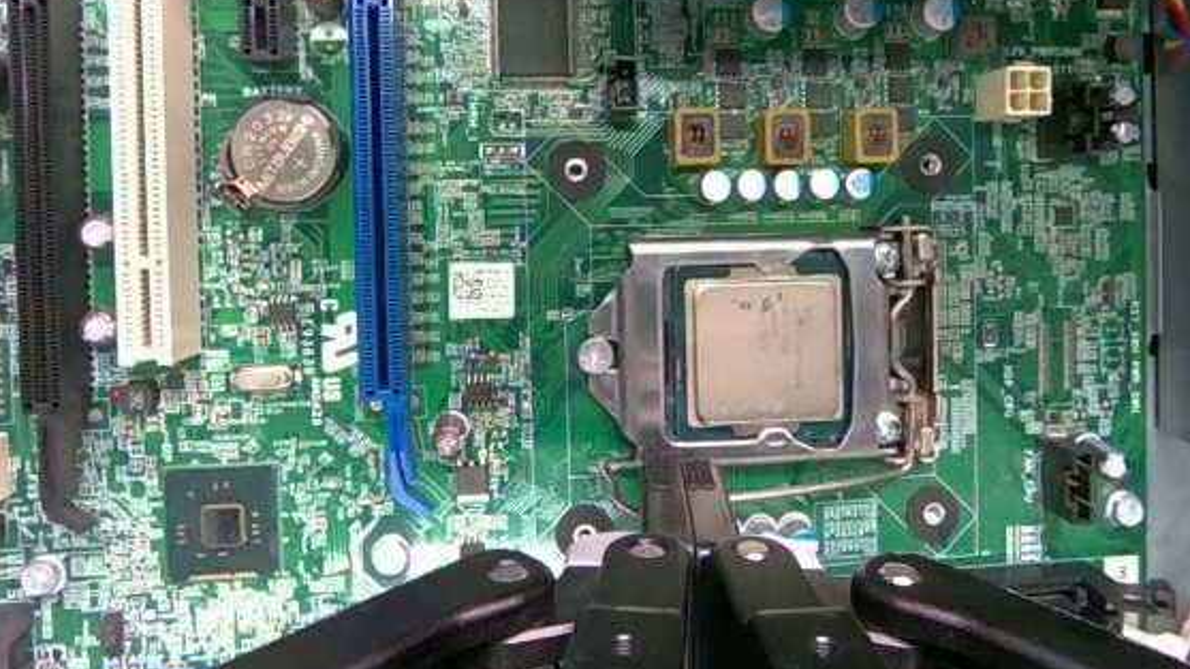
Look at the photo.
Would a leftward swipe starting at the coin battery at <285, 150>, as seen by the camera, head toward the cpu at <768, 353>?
No
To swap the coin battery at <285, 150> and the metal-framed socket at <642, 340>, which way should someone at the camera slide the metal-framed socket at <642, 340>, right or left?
Left
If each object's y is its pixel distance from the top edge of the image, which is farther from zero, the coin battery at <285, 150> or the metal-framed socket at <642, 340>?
The metal-framed socket
